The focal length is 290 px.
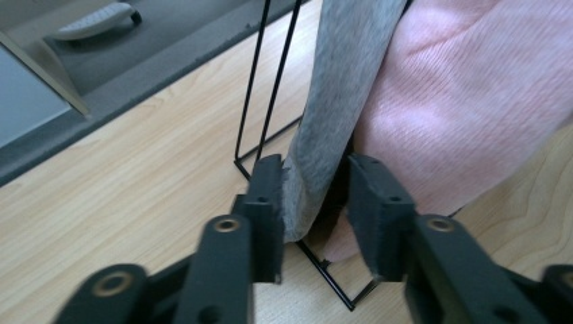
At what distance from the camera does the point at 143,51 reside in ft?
4.540

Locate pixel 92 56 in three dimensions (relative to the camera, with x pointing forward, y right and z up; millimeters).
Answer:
(1425, -953, 520)

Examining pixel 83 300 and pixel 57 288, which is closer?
pixel 83 300

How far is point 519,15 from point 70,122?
1.442m

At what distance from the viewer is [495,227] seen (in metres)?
0.218

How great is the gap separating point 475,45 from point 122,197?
0.960 ft

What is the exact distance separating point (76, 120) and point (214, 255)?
1411 mm

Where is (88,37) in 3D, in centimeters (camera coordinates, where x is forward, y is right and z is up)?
(151.0, -103.2, 65.0)

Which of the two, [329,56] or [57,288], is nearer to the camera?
[329,56]

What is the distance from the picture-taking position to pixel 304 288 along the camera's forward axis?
21.3 centimetres

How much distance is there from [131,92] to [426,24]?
1376mm

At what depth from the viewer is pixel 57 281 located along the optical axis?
241mm

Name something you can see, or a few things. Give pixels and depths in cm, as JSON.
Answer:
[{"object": "pink hat", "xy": [461, 101], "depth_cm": 8.7}]

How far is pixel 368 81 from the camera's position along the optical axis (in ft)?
0.324

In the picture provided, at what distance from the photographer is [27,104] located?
1044 millimetres

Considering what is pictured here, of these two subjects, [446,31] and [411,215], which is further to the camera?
[446,31]

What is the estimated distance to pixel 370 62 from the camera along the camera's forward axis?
0.334 ft

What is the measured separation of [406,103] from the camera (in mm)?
102
